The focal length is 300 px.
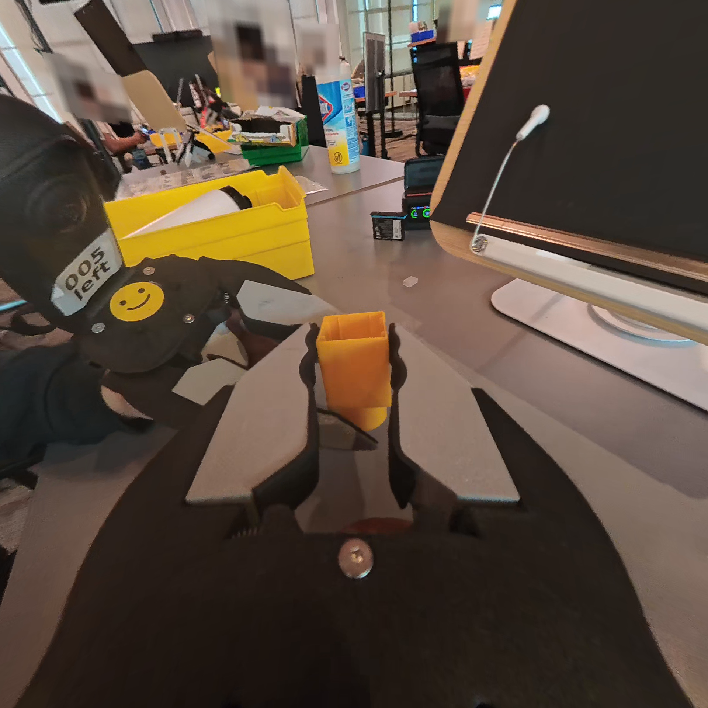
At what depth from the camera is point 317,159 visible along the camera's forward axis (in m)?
1.023

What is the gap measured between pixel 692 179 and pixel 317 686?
0.831ft

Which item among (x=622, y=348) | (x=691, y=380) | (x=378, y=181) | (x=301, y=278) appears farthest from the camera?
(x=378, y=181)

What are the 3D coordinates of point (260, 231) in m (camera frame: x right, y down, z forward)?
(-0.109, -0.143, 0.348)

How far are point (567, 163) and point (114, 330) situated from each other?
0.285 meters

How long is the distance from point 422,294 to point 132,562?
33.5cm

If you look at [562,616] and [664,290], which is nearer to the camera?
[562,616]

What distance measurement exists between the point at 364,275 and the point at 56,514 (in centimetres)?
36.5

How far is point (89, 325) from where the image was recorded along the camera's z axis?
0.490ft

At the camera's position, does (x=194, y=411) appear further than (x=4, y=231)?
Yes

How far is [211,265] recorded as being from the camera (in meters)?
0.177

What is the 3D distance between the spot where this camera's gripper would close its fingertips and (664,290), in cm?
17.1

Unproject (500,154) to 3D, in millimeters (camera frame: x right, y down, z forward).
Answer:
(111, -150, 224)

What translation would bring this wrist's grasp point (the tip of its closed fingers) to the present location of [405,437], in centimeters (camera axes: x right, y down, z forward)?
(1.4, 3.6, -7.6)

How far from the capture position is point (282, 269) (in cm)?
39.2

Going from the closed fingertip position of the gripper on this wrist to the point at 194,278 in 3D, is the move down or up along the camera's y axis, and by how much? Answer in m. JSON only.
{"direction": "up", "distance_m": 0.028}

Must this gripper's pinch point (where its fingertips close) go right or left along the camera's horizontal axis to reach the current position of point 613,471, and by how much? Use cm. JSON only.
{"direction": "right", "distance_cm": 16.0}

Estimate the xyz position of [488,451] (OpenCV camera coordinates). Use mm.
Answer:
(33, 24, 73)

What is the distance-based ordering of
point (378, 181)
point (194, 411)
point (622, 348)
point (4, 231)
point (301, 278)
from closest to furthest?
point (4, 231)
point (194, 411)
point (622, 348)
point (301, 278)
point (378, 181)

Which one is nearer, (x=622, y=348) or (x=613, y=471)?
(x=613, y=471)

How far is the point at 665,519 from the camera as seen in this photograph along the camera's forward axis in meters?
0.161

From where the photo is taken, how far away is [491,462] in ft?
0.232

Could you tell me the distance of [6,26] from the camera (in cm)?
422.2

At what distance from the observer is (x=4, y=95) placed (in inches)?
3.56

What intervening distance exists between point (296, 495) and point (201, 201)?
1.551 feet

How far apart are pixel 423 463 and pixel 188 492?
0.172 ft

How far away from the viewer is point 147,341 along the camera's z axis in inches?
5.83
